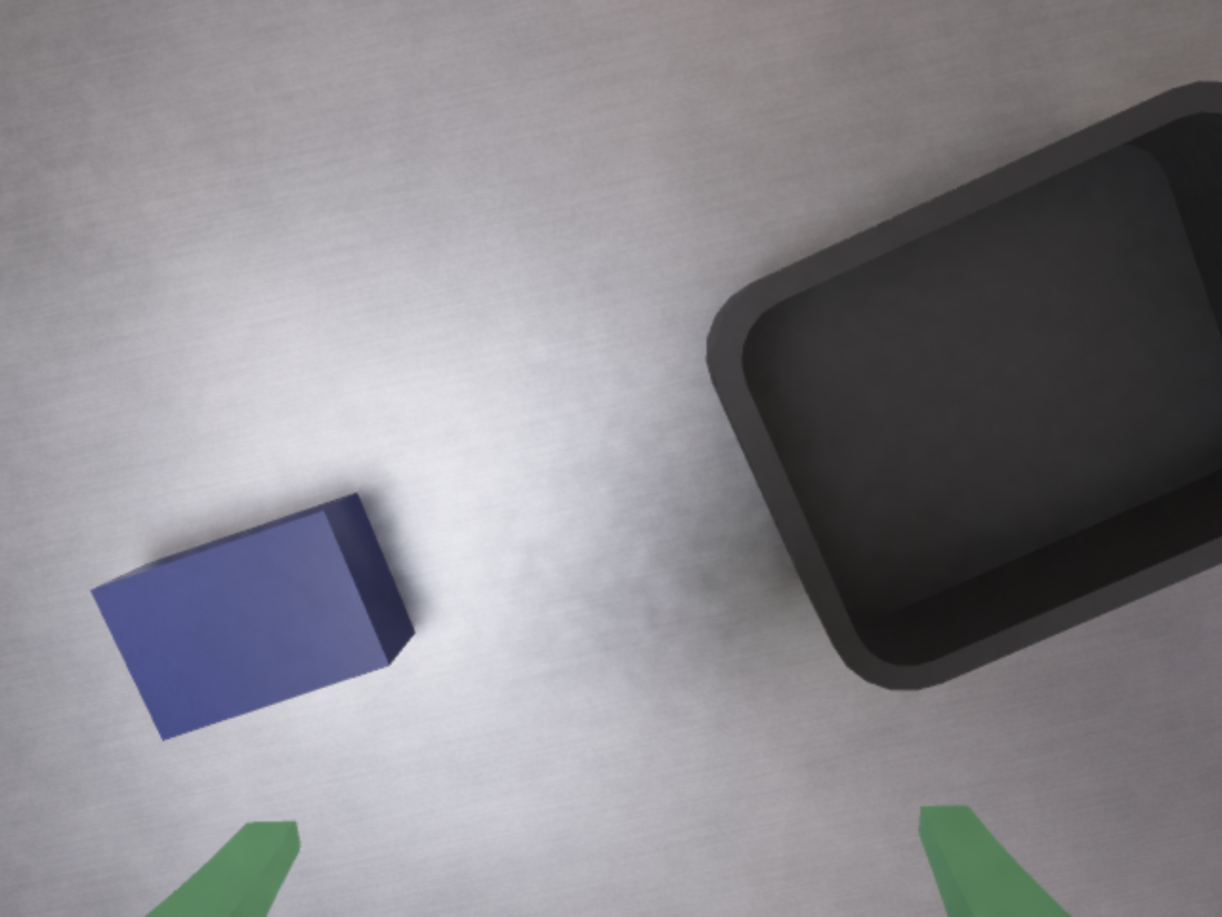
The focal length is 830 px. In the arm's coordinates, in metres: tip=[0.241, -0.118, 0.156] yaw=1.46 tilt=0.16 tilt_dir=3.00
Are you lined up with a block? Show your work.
Block: pixel (256, 618)
Spot straight below the gripper: (629, 659)
Gap right in the image ~ -0.068 m
Gap up in the image ~ 0.018 m
Image right, in the arm's axes = (cos(yaw), sin(yaw)) = (cos(1.46), sin(1.46)) = (0.111, 0.994)
Image up, in the arm's axes = (-sin(yaw), cos(yaw)) = (-0.994, 0.111)
Move = gap right * image right + gap up * image up = -0.068 * (0.111, 0.994) + 0.018 * (-0.994, 0.111) = (-0.025, -0.066) m
New position = tip + move = (0.241, -0.118) + (-0.025, -0.066) = (0.216, -0.184) m
Length of the move = sqrt((-0.025)**2 + (-0.066)**2) = 0.071 m
Lined up (within 0.02 m)? 0.071 >= 0.02, so no
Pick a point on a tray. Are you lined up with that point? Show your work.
Tray: pixel (1049, 388)
Spot straight below the gripper: (629, 659)
Gap right in the image ~ 0.085 m
Gap up in the image ~ 0.057 m
Image right, in the arm's axes = (cos(yaw), sin(yaw)) = (cos(1.46), sin(1.46)) = (0.111, 0.994)
Image up, in the arm's axes = (-sin(yaw), cos(yaw)) = (-0.994, 0.111)
Move = gap right * image right + gap up * image up = 0.085 * (0.111, 0.994) + 0.057 * (-0.994, 0.111) = (-0.047, 0.091) m
New position = tip + move = (0.241, -0.118) + (-0.047, 0.091) = (0.194, -0.027) m
Length of the move = sqrt((-0.047)**2 + 0.091**2) = 0.102 m
Lined up (within 0.02 m)? 0.102 >= 0.02, so no
